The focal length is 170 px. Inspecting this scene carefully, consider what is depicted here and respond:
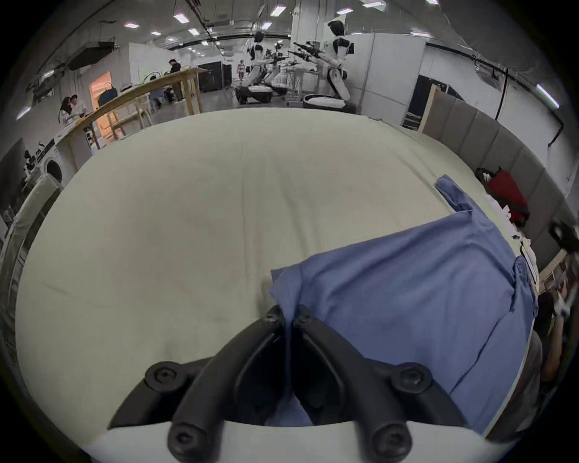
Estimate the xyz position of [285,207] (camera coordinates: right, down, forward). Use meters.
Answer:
(-0.006, -0.029, 0.205)

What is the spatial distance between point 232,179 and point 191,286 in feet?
0.54

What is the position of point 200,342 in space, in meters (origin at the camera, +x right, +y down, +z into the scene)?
(-0.071, 0.088, 0.105)

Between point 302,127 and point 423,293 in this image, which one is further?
point 302,127

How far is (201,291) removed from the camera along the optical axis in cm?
13.3

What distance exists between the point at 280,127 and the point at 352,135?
0.21 meters

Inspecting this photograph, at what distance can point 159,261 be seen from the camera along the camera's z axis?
0.14 metres

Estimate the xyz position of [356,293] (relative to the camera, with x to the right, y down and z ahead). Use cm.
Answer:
(6.4, 5.9, 15.0)

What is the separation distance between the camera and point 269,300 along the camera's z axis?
0.13 m

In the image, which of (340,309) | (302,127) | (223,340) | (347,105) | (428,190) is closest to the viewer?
(223,340)

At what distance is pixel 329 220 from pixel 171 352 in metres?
0.21

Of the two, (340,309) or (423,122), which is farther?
(423,122)

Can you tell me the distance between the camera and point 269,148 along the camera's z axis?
31.3 cm

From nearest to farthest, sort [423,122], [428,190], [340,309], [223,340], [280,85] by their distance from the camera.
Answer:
[223,340]
[340,309]
[428,190]
[423,122]
[280,85]

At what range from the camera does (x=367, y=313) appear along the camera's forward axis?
0.14m

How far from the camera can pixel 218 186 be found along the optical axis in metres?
0.23

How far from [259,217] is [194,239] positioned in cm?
7.8

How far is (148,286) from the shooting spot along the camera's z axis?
12.7 cm

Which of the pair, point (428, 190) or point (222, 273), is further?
point (428, 190)

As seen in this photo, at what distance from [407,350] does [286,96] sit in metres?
4.80

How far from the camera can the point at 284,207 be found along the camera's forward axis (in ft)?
0.68

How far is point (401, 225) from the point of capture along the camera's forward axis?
8.02 inches
